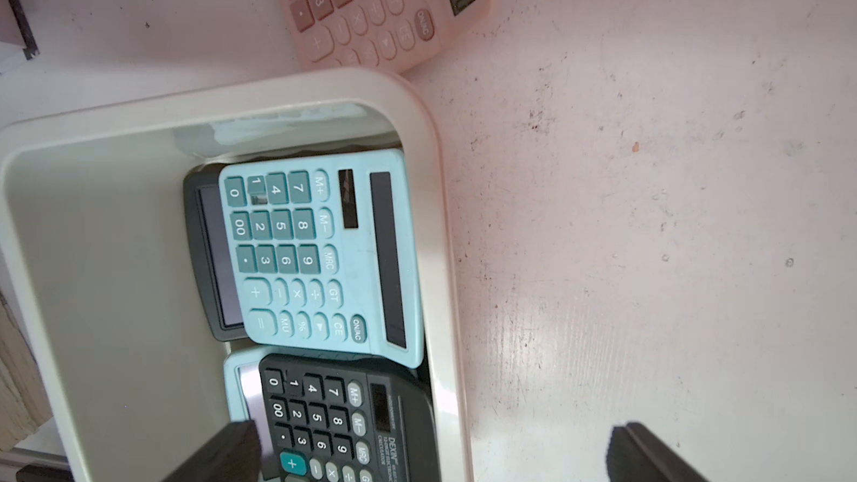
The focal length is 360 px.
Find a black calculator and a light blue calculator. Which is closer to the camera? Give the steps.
Black calculator: at (348, 410), depth ~ 25.6 cm
Light blue calculator: at (315, 214), depth ~ 22.5 cm
Compare the depths: 22.5 < 25.6
Answer: light blue calculator
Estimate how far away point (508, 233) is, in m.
0.277
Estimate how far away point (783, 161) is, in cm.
23.7
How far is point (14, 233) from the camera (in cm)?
18.5
